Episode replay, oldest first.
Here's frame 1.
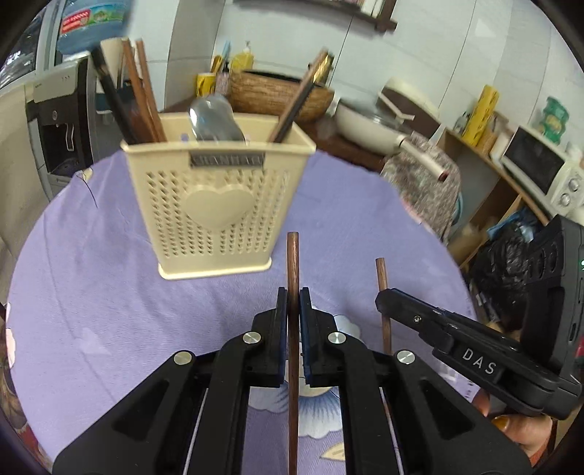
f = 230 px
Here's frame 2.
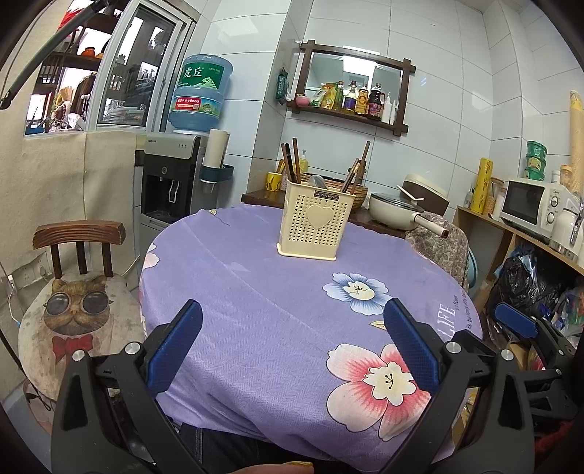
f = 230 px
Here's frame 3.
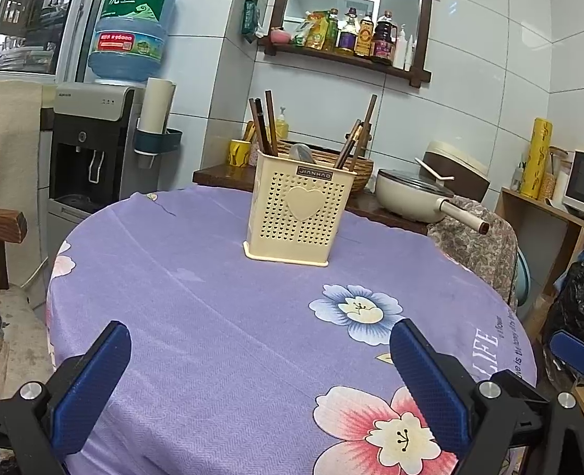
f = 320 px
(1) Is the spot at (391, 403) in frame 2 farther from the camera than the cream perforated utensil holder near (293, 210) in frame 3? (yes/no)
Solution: no
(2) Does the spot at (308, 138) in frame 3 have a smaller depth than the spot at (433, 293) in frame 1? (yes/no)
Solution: no
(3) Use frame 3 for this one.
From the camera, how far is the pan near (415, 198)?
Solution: roughly 0.952 meters
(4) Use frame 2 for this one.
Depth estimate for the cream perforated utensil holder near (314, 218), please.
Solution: roughly 0.461 meters
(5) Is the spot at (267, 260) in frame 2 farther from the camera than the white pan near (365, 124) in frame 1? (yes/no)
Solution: no
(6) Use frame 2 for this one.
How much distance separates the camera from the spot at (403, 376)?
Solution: roughly 0.204 meters
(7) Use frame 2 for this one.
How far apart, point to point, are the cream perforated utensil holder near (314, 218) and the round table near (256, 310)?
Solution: roughly 0.238 meters
